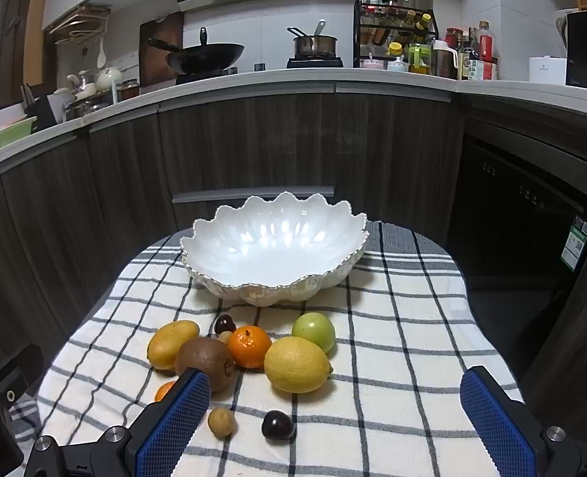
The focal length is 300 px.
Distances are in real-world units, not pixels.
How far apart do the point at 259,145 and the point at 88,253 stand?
808mm

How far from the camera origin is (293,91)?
2.771ft

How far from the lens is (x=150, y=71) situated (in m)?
1.311

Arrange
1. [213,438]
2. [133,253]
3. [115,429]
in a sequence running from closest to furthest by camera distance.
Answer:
[115,429], [213,438], [133,253]

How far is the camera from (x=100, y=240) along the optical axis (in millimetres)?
1109

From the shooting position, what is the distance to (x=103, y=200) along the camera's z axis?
1079mm

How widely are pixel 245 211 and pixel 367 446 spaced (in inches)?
17.46

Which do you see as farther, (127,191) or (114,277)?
(114,277)

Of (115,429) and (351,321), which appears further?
(351,321)

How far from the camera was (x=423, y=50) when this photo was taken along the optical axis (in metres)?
0.825

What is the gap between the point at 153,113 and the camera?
0.907 m

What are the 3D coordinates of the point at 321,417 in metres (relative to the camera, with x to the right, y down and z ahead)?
(0.022, 0.163, 0.242)

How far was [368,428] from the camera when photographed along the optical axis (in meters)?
0.225

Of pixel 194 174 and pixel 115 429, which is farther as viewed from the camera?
pixel 194 174

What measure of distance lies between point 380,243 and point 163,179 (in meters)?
0.835

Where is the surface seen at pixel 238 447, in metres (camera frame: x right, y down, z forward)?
(-0.055, 0.179, 0.217)

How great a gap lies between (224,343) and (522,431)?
0.913ft

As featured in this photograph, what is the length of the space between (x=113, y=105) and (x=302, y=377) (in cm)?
110.8

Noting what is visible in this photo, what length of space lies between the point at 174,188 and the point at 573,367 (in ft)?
3.966

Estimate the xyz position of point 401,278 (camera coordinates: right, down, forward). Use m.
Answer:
(0.161, 0.059, 0.428)

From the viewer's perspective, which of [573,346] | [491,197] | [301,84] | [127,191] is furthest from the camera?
[127,191]

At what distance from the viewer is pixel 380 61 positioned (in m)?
0.995

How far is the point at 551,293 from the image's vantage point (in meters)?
0.383
